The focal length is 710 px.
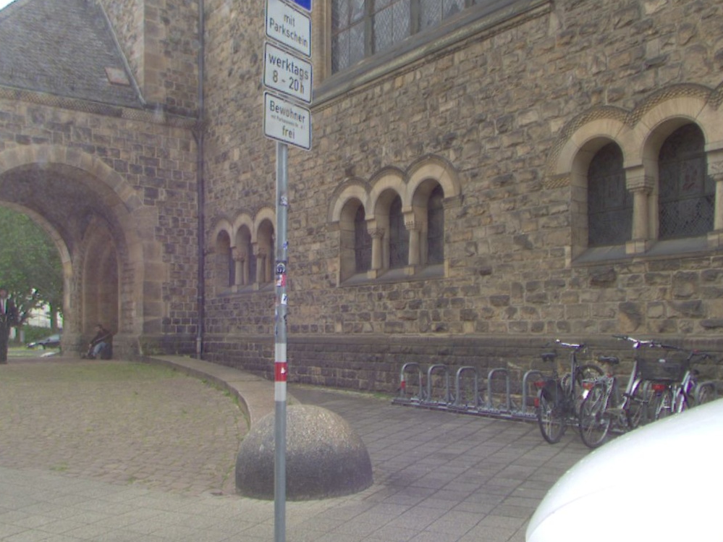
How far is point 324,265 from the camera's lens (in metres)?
14.9

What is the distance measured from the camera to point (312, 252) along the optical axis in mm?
15279

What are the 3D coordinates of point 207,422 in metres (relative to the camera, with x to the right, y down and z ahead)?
(-2.18, 2.04, 9.74)

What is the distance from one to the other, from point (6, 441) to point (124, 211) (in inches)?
415

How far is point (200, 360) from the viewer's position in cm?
1683

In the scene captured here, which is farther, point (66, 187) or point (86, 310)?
point (86, 310)

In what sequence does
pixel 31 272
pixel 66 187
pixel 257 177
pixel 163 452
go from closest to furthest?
pixel 163 452 < pixel 257 177 < pixel 66 187 < pixel 31 272

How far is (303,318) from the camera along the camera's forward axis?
50.5 feet

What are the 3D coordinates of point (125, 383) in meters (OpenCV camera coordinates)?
(-4.77, 2.18, 13.83)

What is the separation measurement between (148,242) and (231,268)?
2.29m

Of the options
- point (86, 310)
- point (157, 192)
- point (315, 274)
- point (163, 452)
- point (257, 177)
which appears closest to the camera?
point (163, 452)

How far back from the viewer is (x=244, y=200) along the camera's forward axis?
1761cm

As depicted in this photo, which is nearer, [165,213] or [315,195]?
[315,195]

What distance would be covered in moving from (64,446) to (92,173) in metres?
10.6

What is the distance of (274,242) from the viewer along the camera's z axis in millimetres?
17161

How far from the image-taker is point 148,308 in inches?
710

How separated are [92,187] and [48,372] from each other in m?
5.39

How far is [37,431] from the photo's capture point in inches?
357

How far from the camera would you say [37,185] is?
19.9 meters

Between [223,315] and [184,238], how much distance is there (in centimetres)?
235

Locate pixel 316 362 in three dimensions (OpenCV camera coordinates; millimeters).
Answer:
(-966, 1834, 14707)

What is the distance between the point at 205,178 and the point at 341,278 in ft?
21.8

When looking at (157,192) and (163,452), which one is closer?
(163,452)
